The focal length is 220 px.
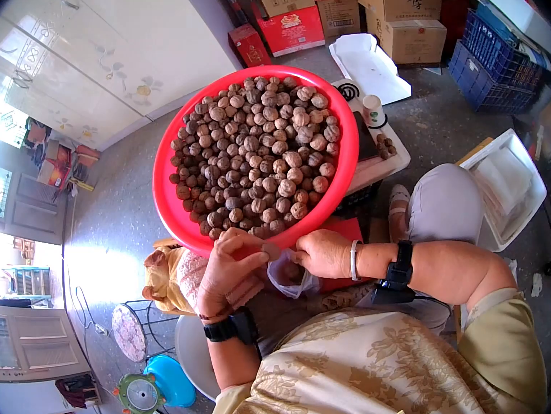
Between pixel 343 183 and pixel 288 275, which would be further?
pixel 288 275

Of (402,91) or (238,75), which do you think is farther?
(402,91)

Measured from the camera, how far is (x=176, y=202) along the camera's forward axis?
539mm

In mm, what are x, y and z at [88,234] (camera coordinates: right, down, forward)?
(-1614, 222, 1409)

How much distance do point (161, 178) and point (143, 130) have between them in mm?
1271

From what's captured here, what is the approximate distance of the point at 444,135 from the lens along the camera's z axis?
0.806 meters

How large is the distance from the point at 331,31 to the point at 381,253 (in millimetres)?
1404

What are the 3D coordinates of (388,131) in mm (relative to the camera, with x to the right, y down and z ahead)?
(334, -223, 567)

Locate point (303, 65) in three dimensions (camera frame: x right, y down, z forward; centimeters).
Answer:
(17.4, -86.1, 115.2)

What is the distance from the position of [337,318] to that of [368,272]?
10.5 cm

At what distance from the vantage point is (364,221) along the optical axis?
81.3 cm

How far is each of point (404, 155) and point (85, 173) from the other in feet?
8.854

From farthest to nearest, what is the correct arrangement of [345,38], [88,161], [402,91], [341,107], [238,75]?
[88,161]
[345,38]
[402,91]
[238,75]
[341,107]

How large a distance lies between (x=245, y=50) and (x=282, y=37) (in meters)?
0.230

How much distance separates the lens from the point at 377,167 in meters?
0.554

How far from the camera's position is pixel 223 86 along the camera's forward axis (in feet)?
1.947

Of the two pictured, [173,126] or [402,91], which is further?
[402,91]

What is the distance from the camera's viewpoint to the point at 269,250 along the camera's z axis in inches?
14.22

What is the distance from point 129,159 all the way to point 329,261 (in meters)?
1.696

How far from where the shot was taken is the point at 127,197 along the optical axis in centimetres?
129.9

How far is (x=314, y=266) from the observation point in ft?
1.082

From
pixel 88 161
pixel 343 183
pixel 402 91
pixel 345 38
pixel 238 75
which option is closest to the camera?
pixel 343 183

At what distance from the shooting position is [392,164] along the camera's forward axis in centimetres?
54.3
